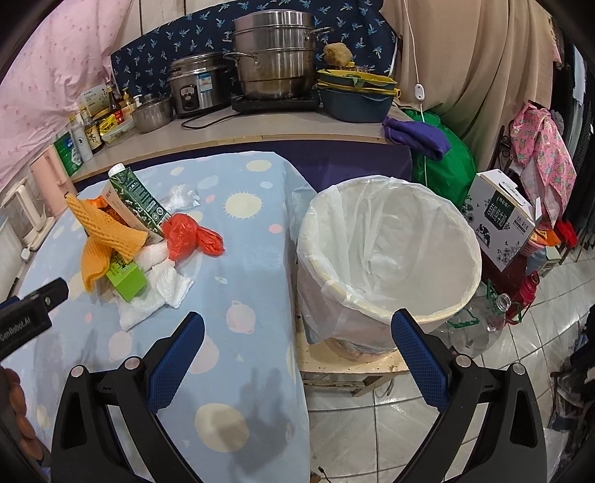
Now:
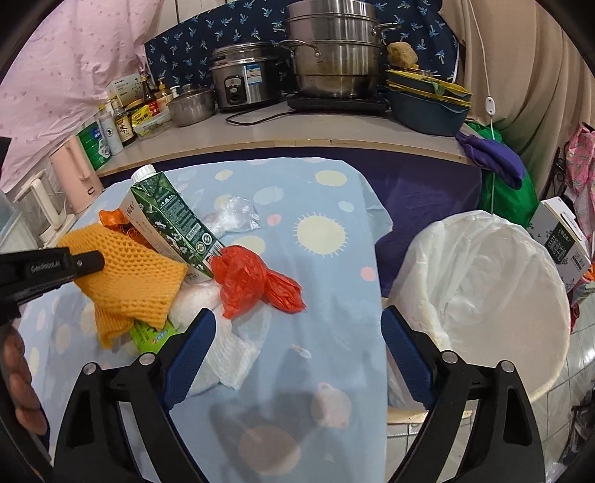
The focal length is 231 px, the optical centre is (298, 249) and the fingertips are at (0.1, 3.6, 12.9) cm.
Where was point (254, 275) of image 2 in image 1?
[188, 229]
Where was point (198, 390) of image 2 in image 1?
[151, 311]
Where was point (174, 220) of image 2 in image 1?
[138, 198]
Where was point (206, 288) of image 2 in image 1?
[160, 244]
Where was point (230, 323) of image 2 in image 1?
[174, 263]
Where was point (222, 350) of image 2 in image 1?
[166, 277]
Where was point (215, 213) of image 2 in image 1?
[168, 197]
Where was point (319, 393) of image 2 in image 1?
[232, 308]
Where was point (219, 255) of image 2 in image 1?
[167, 220]
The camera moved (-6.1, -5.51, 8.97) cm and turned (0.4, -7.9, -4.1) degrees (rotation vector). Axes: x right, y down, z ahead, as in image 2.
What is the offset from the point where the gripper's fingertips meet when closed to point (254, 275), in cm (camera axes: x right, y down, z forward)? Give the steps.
Match in image 1: (188, 229)
Lens distortion: too large to triangulate
Depth ≈ 19.5 cm
Right of the camera = (x - centre x) × depth / focal length = (254 - 298) × 19.5 / 231 = -3.7 cm
Down from the camera = (y - centre y) × depth / focal length = (275 - 249) × 19.5 / 231 = 2.2 cm
Offset = (right, down, depth) - fingertips = (-3.7, 2.2, 19.5) - (0.1, 3.6, 12.9) = (-3.8, -1.4, 6.6) cm
Between the fingers? no
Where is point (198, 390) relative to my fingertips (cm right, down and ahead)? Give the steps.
Match in image 1: (151, 311)
Lens distortion: too large to triangulate
Depth ≈ 15.8 cm
Right of the camera ≈ -8.6 cm
Down from the camera ≈ 12.1 cm
Offset = (right, down, depth) - fingertips = (-8.6, 12.1, 15.8) - (0.1, 3.6, 12.9) = (-8.7, 8.5, 2.9) cm
Between the fingers? no
